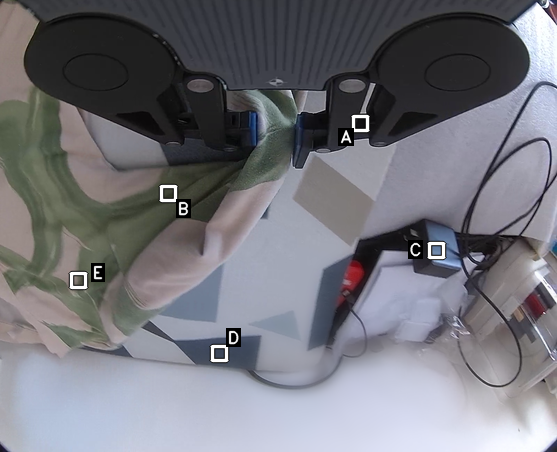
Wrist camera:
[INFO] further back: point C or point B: point C
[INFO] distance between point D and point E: 0.21 m
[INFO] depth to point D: 0.31 m
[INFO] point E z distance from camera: 0.20 m
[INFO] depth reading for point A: 0.09 m
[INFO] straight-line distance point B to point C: 0.27 m
